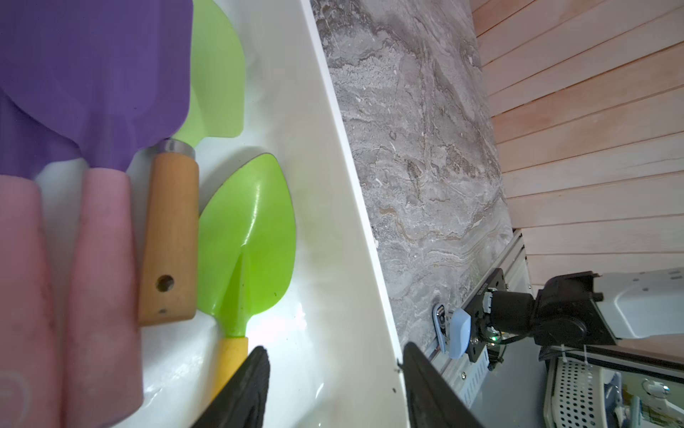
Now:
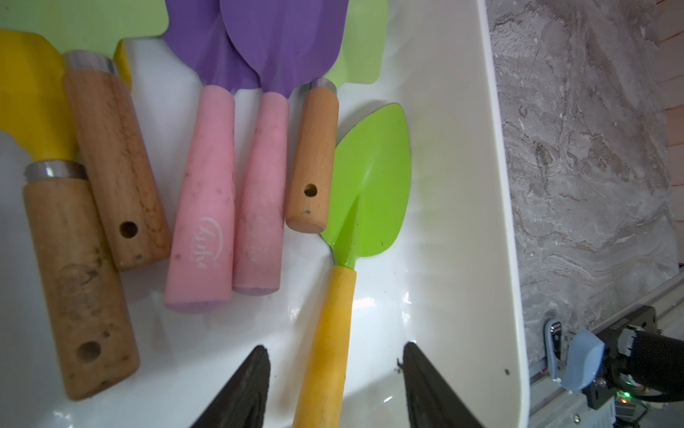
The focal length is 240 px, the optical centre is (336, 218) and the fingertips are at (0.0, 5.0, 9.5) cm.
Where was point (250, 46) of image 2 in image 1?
[57, 114]
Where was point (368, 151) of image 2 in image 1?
[246, 205]
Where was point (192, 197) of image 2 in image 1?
out of view
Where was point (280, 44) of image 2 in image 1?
[104, 105]
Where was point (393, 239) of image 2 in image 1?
[285, 288]
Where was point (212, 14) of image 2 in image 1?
out of view
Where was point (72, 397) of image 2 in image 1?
out of view
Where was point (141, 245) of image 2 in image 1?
out of view
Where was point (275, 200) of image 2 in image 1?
[117, 303]
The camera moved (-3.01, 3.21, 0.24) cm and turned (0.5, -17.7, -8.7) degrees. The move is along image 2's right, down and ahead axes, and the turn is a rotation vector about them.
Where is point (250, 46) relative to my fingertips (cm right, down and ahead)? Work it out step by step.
Same point in image 1: (57, 114)
Lens distortion: small, but non-square pixels can throw off triangulation
Estimated depth ≈ 13.4 cm
Right of the camera ≈ -4.8 cm
Down from the camera ≈ -9.0 cm
Offset = (right, down, depth) − fingertips = (-4.8, -9.0, 13.4) − (0.0, 5.0, 9.5) = (-4.8, -14.0, 3.9) cm
Would the fingertips close on that exact spot? no
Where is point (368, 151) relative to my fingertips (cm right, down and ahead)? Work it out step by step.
Same point in image 1: (246, 205)
Lens distortion: small
Without the rotation = (246, 205) rotated by (-0.5, 17.7, 8.7) degrees = (326, 201)
Shift in y = 201 − 151 = 50 px
Pixels from centre = 201 − 218 = -17 px
Depth = (focal length × move down − pixels from centre × move ahead) ÷ shift = (240 × 3.21 − (-17) × 0.24) ÷ 50 = (770.4 − (-4.08)) ÷ 50 = 774.48 ÷ 50 = 15.5 cm
Right of the camera ≈ 2.1 cm
Down from the camera ≈ -4.1 cm
Offset = (right, down, depth) − fingertips = (2.1, -4.1, 15.5) − (0.0, 5.0, 9.5) = (2.1, -9.1, 6.0) cm
Would the fingertips close on that exact spot? no
